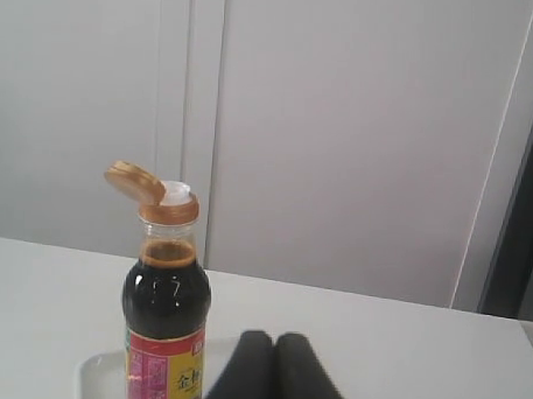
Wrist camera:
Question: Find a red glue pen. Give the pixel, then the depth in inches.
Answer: not in the image

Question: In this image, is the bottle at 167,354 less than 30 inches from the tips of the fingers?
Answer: yes

